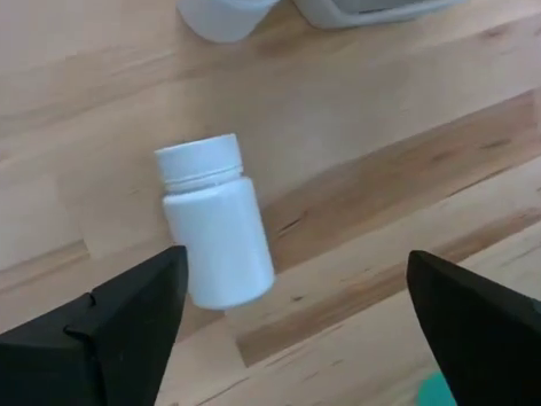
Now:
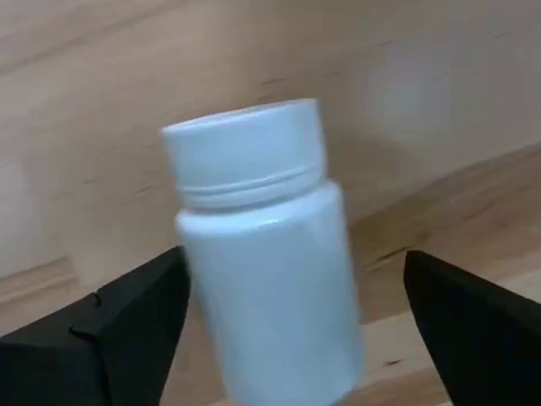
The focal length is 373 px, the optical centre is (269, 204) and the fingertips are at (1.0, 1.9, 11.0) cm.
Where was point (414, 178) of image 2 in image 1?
[297, 177]
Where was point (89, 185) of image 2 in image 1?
[100, 190]
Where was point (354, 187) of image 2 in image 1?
[262, 183]
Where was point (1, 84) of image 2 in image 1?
[47, 130]
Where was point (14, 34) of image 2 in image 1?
[58, 101]
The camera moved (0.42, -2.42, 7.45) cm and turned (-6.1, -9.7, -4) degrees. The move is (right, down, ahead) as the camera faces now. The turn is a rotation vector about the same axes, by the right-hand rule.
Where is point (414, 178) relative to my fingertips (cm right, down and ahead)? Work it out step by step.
In image 1: (297, 177)
Lens distortion: small
Corrected for the turn = (297, 177) rotated by (6.1, 9.7, 4) degrees = (366, 140)
Shift in x = 366 − 414 = -48 px
Pixels from centre = 366 − 269 = 97 px
Depth = (focal length × move right − pixels from centre × move ahead) / shift = (373 × 0.42 − 97 × 7.45) / (-48) = (156.66 − 722.65) / (-48) = -565.99 / (-48) = 11.8 cm
Right of the camera = (x − centre x) × depth / focal length = (414 − 269) × 11.8 / 373 = 4.6 cm
Down from the camera = (y − centre y) × depth / focal length = (178 − 204) × 11.8 / 373 = -0.8 cm
From the fingertips = (right, down, depth) − fingertips = (4.6, -0.8, 11.8) − (1.0, 1.9, 11.0) = (3.6, -2.7, 0.8) cm
Would closing now pinch that exact spot? no
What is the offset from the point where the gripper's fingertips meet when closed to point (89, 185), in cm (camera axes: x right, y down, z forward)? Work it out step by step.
In image 1: (100, 190)
Lens distortion: small
Corrected for the turn = (100, 190) rotated by (6.1, 9.7, 4) degrees = (173, 143)
Shift in x = 173 − 89 = 84 px
Pixels from centre = 173 − 269 = -96 px
Depth = (focal length × move right − pixels from centre × move ahead) / shift = (373 × 0.42 − (-96) × 7.45) / 84 = (156.66 − (-715.2)) / 84 = 871.86 / 84 = 10.4 cm
Right of the camera = (x − centre x) × depth / focal length = (89 − 269) × 10.4 / 373 = -5.0 cm
Down from the camera = (y − centre y) × depth / focal length = (185 − 204) × 10.4 / 373 = -0.5 cm
From the fingertips = (right, down, depth) − fingertips = (-5.0, -0.5, 10.4) − (1.0, 1.9, 11.0) = (-6.0, -2.4, -0.6) cm
Would closing now pinch that exact spot? no
